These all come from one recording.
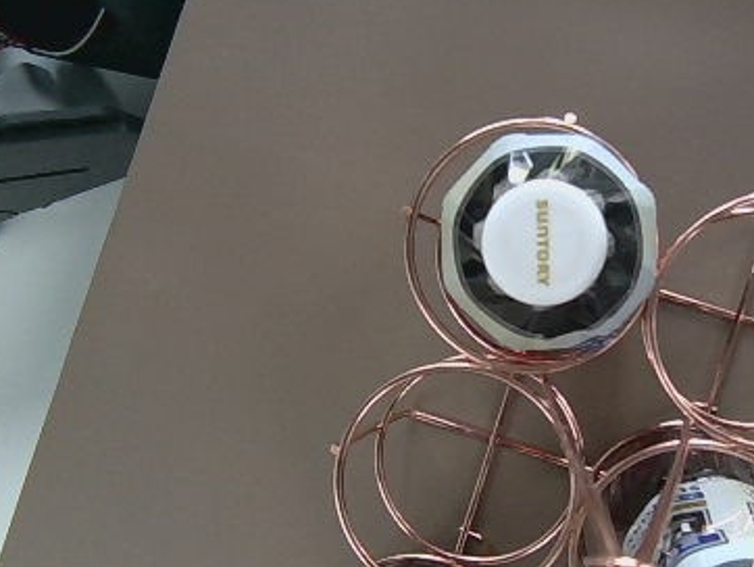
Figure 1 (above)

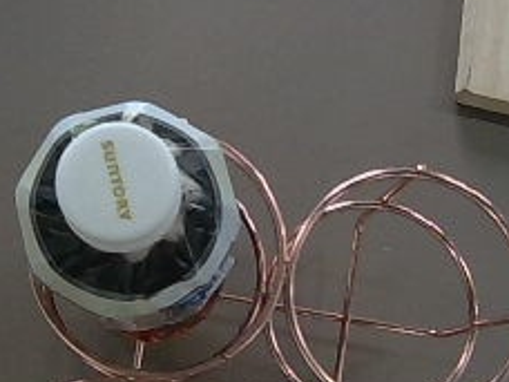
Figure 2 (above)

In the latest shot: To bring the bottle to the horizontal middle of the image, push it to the right.
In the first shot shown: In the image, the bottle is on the right.
